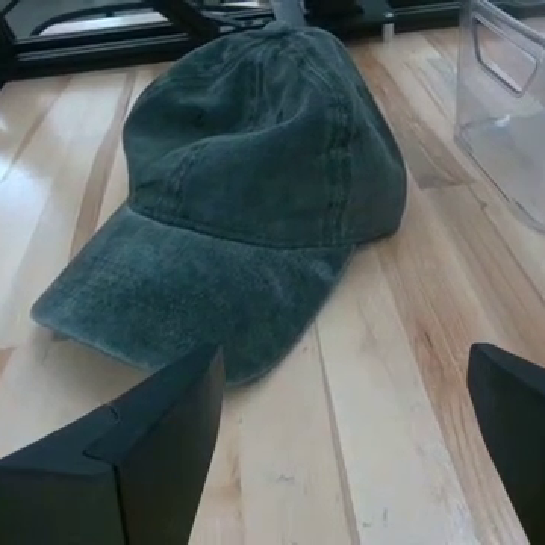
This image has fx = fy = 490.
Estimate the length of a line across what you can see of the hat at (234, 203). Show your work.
True span ≈ 14.5 cm
Edges: (125, 149), (347, 259)
Span in pixels = √((347 − 125)² + (259 − 149)²) = 248 px
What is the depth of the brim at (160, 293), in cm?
25.2
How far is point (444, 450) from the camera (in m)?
0.207
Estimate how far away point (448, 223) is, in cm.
31.0
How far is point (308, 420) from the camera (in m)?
0.221
